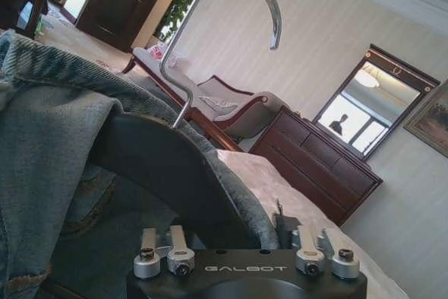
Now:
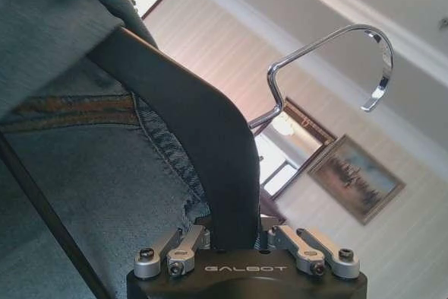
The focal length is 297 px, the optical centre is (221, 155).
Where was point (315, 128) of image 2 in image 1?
[411, 74]
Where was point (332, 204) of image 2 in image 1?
[437, 160]
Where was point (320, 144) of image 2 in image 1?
[417, 93]
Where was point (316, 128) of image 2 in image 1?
[412, 74]
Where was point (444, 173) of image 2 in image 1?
out of view
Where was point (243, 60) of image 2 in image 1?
[315, 11]
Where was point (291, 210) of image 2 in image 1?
[386, 170]
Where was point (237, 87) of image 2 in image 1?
[311, 43]
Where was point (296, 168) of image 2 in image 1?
[386, 124]
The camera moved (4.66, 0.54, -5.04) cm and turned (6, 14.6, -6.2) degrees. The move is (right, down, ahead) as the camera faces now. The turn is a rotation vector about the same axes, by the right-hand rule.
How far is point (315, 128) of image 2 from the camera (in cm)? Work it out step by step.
In image 1: (411, 74)
Lens distortion: small
With the camera's turn undone = (411, 74) rotated by (-6, -14.6, 6.2) degrees = (320, 128)
Parallax in x = 320 - 315 = 5 px, too small to triangulate
Depth by eye ≈ 322.1 cm
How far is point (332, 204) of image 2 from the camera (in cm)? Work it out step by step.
In image 1: (437, 160)
Lens distortion: small
With the camera's turn undone = (437, 160) rotated by (-6, -14.6, 6.2) degrees = (336, 205)
Parallax in x = 336 - 332 = 4 px, too small to triangulate
Depth by eye ≈ 309.4 cm
